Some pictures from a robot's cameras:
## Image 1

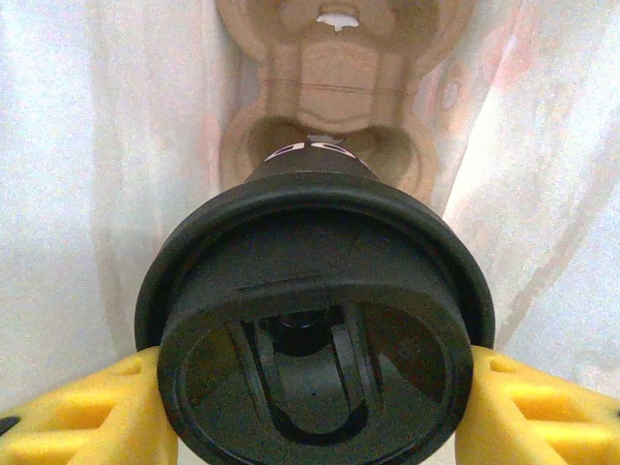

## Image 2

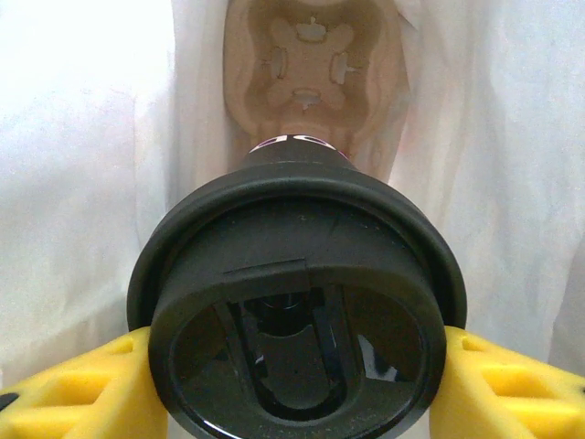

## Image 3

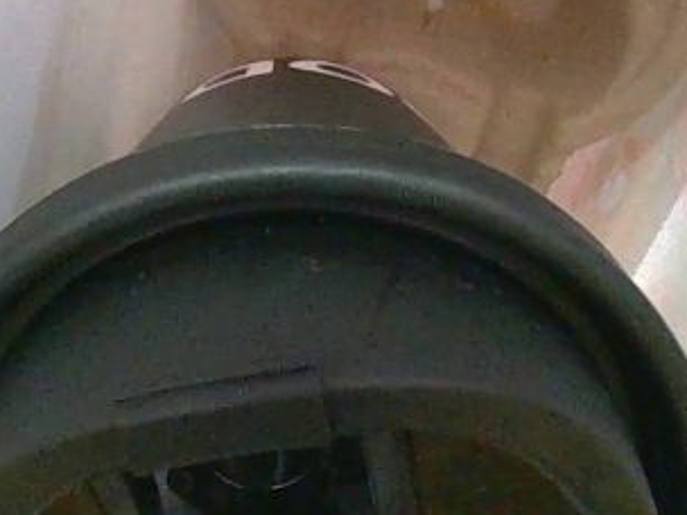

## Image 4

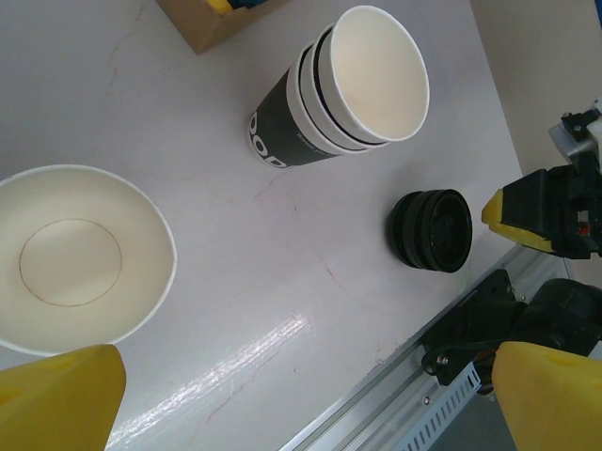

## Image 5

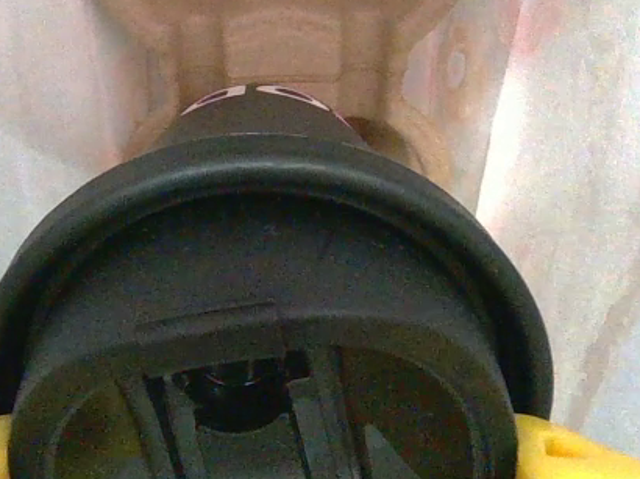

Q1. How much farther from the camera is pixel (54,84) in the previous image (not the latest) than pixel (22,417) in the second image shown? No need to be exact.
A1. 205 mm

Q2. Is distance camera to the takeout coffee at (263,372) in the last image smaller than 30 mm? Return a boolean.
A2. False

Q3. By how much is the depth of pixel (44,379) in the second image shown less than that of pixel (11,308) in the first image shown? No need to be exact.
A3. 207 mm

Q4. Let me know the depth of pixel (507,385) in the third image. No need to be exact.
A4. 70 mm

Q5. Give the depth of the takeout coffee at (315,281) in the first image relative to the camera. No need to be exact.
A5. 66 mm

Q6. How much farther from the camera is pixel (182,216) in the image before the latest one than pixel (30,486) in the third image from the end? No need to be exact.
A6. 236 mm

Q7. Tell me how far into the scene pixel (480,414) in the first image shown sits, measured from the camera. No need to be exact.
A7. 75 mm

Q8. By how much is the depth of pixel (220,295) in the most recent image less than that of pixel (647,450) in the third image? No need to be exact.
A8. 26 mm

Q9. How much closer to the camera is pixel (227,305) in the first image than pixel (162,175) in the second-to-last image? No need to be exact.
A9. 231 mm

